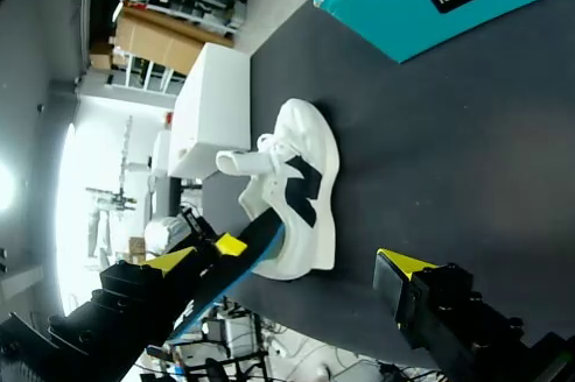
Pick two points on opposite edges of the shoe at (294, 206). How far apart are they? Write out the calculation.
Actual span ≈ 21.0 cm
Opposite edges: (269, 134), (317, 268)
Span in the image = √((317 - 269)² + (268 - 134)²) = 142 px
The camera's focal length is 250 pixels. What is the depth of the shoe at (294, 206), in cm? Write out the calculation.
Depth = focal length · actual span / span in the image = 250 · 21.0 / 142 = 37.0 cm
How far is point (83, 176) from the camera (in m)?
3.424
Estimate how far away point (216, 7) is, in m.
2.936
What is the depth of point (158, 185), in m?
2.011
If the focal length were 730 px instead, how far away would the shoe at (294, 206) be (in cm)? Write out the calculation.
Depth = focal length · actual span / span in the image = 730 · 21.0 / 142 = 108.0 cm
